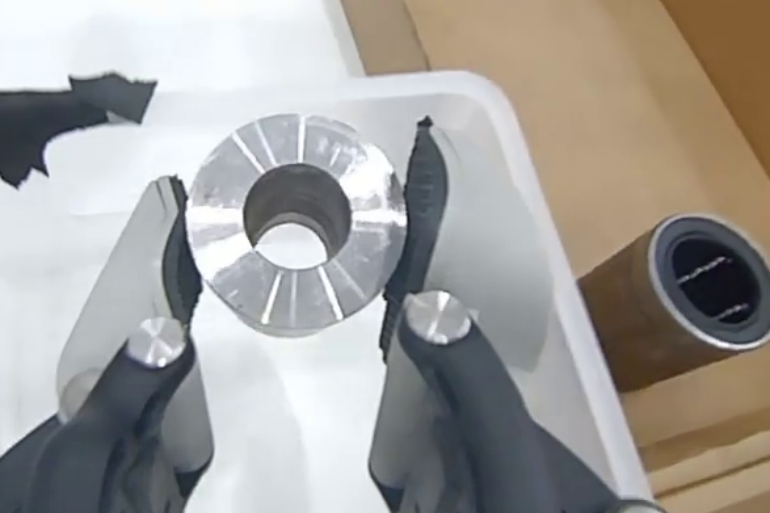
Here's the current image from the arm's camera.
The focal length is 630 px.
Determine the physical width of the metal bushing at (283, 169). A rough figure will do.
4 centimetres
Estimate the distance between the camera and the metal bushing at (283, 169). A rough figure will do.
12 centimetres
